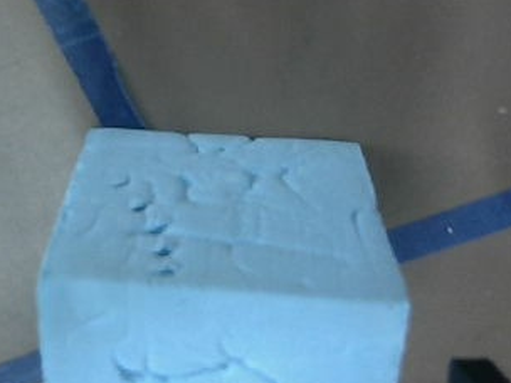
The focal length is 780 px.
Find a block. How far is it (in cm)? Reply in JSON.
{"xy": [221, 293], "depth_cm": 12.3}
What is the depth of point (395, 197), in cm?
17.7
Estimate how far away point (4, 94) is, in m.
0.173
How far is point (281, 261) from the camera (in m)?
0.130
